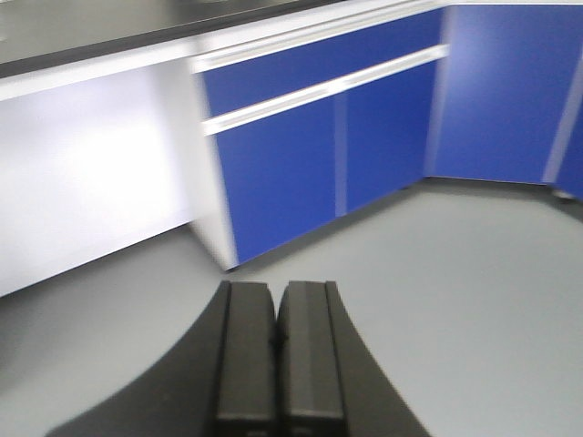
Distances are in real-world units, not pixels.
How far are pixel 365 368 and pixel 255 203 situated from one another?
3.675ft

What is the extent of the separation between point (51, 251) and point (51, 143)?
371mm

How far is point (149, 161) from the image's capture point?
4.308ft

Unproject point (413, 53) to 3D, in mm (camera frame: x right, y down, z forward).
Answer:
(355, -391, 1214)

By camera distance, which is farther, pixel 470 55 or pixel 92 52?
pixel 470 55

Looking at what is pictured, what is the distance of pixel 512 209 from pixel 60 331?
56.51 inches

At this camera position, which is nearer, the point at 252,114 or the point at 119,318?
the point at 252,114

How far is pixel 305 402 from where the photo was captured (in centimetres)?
7.7

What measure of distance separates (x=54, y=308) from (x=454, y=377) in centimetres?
109.5

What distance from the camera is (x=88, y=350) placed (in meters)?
1.183

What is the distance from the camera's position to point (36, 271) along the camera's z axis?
1.355m

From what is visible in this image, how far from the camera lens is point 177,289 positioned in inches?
52.52

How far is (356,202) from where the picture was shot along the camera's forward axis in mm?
1399

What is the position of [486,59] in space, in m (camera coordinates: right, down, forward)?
(0.575, -0.388, 1.266)

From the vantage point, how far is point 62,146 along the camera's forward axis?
1.172m

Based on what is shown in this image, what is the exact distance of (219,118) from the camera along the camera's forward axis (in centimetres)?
100.5

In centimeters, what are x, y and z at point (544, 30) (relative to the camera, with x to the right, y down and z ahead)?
(69.8, -44.6, 119.9)

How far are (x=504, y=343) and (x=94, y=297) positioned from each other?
1.126 meters

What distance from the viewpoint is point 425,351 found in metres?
1.118

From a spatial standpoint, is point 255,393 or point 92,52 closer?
point 255,393

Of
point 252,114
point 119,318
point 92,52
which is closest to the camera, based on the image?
point 92,52

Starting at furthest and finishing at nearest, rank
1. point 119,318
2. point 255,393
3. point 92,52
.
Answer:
point 119,318, point 92,52, point 255,393

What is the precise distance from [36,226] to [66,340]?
0.323 metres
